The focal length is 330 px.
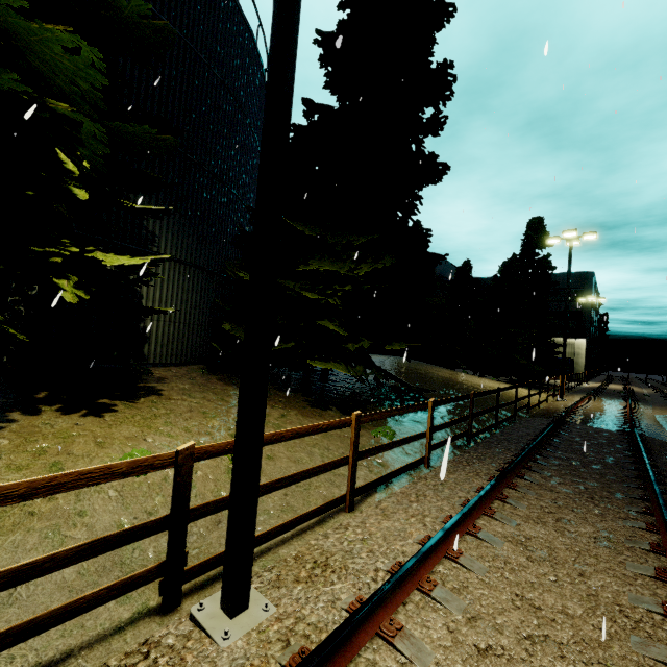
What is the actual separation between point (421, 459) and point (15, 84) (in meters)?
7.74

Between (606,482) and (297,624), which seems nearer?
(297,624)

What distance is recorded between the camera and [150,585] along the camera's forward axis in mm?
3170

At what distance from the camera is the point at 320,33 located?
10.2 m

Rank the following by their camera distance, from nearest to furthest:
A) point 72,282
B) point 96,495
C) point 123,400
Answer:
1. point 96,495
2. point 72,282
3. point 123,400

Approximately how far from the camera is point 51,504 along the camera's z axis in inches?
137

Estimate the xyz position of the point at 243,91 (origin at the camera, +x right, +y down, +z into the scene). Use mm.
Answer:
(-3299, -8866, 12203)

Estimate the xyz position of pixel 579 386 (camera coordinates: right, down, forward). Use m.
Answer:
(25.13, 5.37, 34.00)

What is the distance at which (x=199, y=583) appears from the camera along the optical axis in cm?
325

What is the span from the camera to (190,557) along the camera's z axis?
3.61 meters

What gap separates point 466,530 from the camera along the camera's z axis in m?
4.20

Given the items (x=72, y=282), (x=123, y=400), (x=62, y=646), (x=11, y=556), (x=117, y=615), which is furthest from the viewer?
(x=123, y=400)

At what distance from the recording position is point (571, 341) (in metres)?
41.2

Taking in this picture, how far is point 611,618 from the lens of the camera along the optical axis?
9.87 feet

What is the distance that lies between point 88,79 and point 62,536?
198 inches

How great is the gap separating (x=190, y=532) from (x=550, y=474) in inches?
262

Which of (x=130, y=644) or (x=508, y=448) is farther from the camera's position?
(x=508, y=448)

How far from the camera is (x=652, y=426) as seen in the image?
13375mm

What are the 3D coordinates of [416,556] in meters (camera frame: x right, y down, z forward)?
(0.83, 2.22, 3.32)

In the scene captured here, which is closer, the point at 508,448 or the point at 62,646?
the point at 62,646

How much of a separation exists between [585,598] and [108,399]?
7.39 meters

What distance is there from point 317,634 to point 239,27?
16151 millimetres

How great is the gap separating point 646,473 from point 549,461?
1.73m
